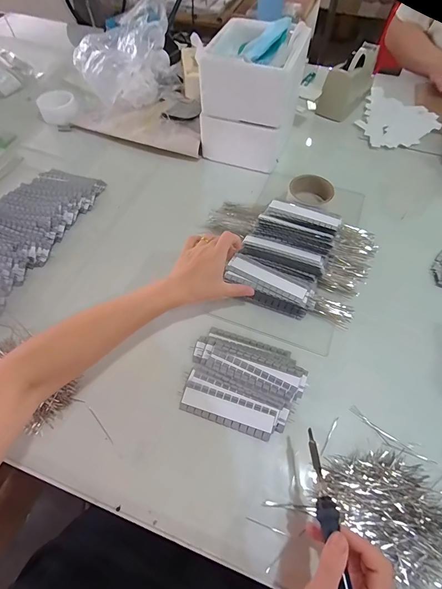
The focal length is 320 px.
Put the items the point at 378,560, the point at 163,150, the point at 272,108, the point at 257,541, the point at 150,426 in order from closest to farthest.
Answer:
the point at 378,560, the point at 257,541, the point at 150,426, the point at 272,108, the point at 163,150

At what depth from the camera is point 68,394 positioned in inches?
17.45

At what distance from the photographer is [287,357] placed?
0.476 meters

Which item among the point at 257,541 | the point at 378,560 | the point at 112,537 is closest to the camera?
the point at 378,560

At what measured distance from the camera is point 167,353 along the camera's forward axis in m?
0.486

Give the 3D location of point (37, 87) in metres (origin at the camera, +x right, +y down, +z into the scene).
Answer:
(-0.540, -0.608, 0.942)

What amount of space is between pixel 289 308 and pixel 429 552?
0.333 metres

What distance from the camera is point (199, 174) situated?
2.445 ft

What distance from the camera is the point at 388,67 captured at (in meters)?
1.226

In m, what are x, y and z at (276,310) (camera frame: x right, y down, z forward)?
(0.090, 0.026, 0.519)

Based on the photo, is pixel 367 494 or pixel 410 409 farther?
pixel 410 409

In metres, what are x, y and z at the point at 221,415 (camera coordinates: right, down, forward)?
(0.000, 0.163, 0.431)

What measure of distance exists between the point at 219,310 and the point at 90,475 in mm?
283

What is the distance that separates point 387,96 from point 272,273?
71.9 cm

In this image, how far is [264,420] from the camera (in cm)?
42.7

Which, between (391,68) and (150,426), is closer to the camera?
(150,426)

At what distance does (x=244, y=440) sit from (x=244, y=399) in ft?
0.169

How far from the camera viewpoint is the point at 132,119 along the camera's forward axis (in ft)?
2.679

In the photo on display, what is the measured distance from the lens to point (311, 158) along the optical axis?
0.724m

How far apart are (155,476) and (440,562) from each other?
0.337m

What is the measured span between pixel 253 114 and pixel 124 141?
0.315 meters

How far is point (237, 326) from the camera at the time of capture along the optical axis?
1.694ft

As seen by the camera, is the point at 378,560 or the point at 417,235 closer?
the point at 378,560
